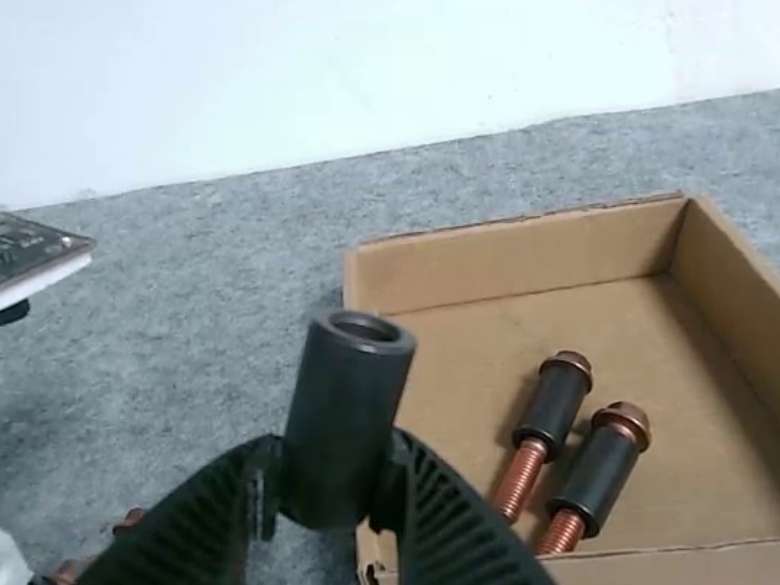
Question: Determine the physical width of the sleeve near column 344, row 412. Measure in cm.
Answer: About 1.9 cm, judging by the image.

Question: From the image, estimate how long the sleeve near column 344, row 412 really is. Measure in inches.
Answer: close to 1.6 in

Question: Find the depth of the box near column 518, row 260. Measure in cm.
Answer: 30.1 cm or so.

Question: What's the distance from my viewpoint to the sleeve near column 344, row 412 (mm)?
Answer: 114 mm from the camera.

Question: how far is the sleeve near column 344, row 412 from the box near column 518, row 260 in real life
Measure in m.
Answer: It's about 0.206 m.

